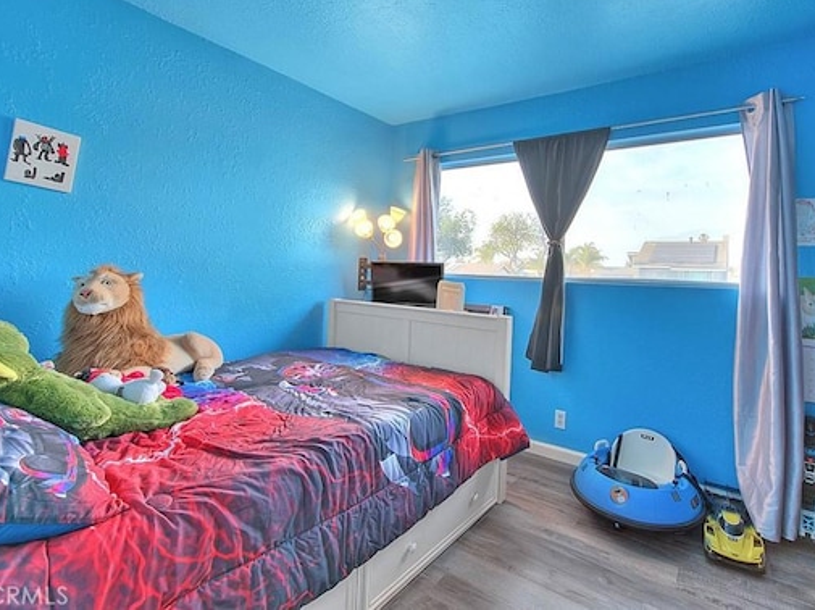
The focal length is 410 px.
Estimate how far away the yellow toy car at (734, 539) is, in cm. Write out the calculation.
Edges: (708, 513), (764, 572)
True size ≈ 33.9 cm
Apparent size = √((764 − 708)² + (572 − 513)²) = 81 px
Depth = focal length × true size ÷ apparent size = 410 × 33.9 ÷ 81 = 171.6 cm
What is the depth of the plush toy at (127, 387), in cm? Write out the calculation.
Edges: (90, 384), (165, 380)
True size ≈ 26.0 cm
Apparent size = √((165 − 90)² + (384 − 380)²) = 75 px
Depth = focal length × true size ÷ apparent size = 410 × 26.0 ÷ 75 = 142.1 cm
